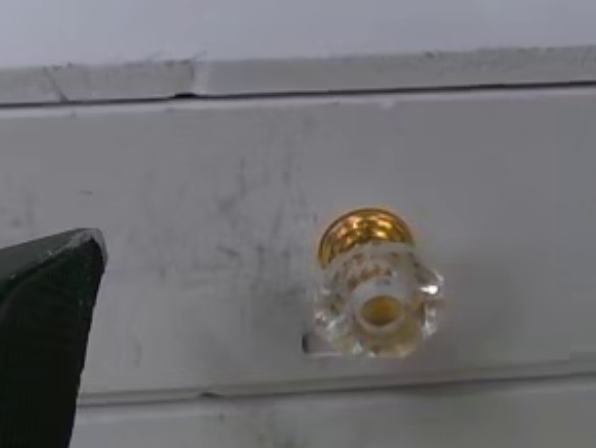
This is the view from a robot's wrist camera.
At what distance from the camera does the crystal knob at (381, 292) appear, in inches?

about 4.7in

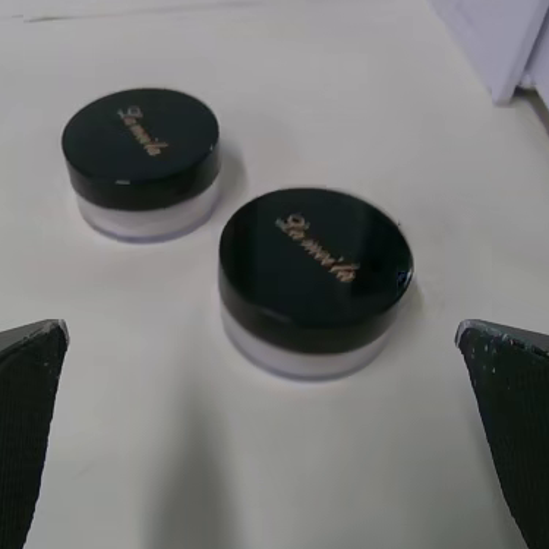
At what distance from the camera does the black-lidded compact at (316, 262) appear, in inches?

about 5.9in

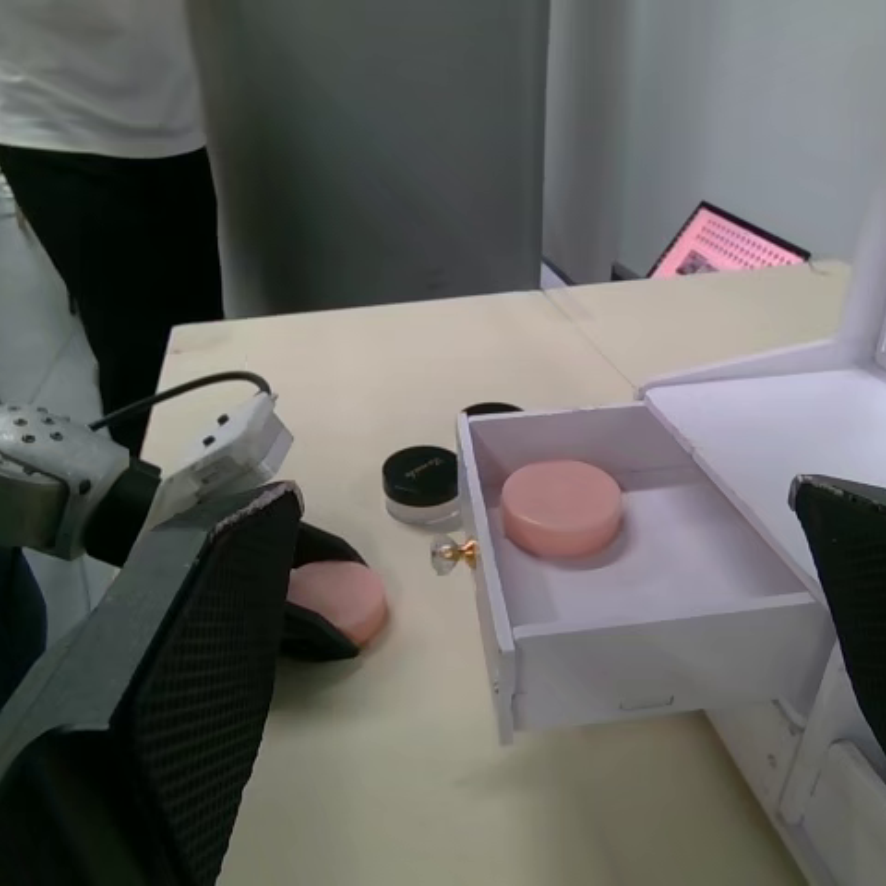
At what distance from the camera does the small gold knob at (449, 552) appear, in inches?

about 10.9in

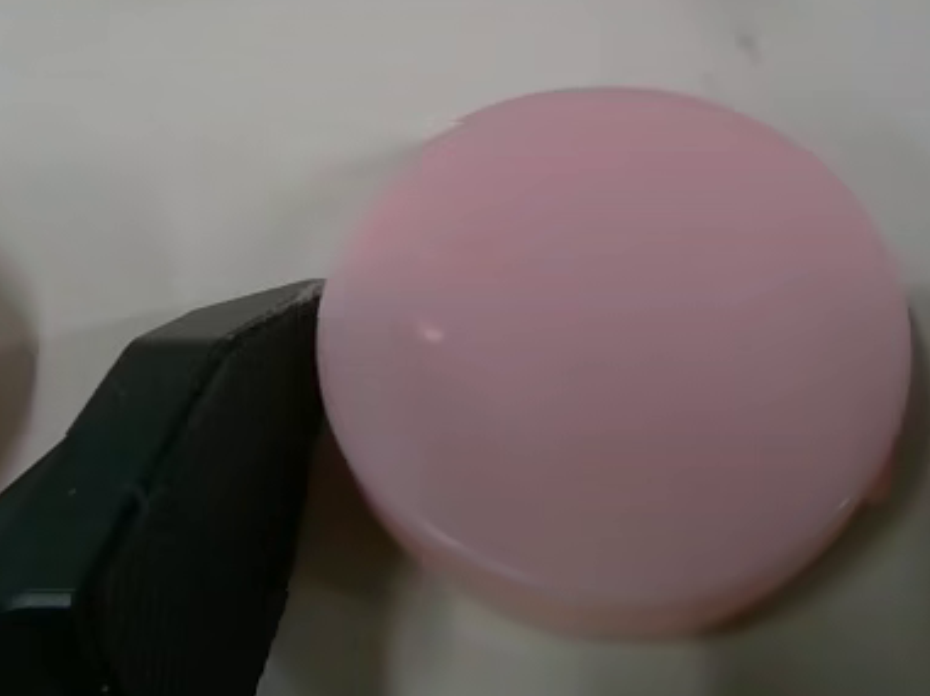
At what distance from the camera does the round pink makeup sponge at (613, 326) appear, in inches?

about 3.4in

